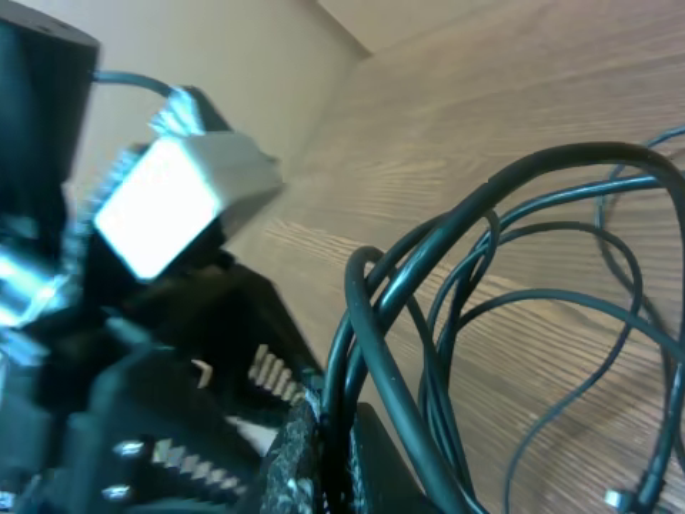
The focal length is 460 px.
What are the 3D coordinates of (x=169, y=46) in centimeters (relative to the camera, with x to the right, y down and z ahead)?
(-30.6, -37.2, 81.5)

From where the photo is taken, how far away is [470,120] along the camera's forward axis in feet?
1.742

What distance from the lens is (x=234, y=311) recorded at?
19.3cm

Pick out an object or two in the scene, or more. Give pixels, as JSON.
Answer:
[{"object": "cables", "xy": [540, 226]}]

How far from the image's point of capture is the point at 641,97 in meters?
0.356

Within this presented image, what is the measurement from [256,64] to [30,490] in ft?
2.841

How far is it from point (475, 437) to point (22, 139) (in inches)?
12.45

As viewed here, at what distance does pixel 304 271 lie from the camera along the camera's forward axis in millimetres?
680

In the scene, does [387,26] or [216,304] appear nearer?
[216,304]

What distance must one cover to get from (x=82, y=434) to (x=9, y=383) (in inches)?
0.98

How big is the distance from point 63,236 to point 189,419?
0.100m

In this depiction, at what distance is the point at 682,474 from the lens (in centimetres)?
22.8

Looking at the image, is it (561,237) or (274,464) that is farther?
(561,237)

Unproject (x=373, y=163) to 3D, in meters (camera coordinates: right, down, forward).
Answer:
(0.045, -0.137, 0.676)

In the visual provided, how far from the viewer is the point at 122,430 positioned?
133 mm

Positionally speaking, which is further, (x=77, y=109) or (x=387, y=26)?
(x=387, y=26)

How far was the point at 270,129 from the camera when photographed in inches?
36.09

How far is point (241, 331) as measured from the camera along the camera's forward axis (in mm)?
195
